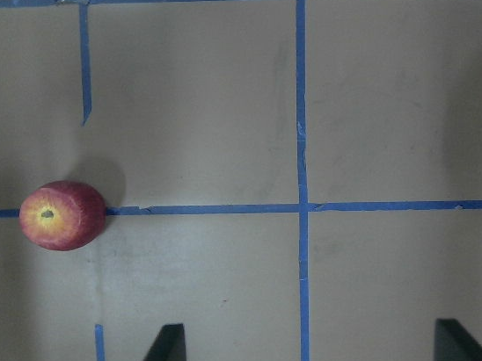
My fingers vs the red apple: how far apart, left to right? My estimate is 0.232 metres left.
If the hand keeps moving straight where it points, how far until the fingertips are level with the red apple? About 0.258 metres.
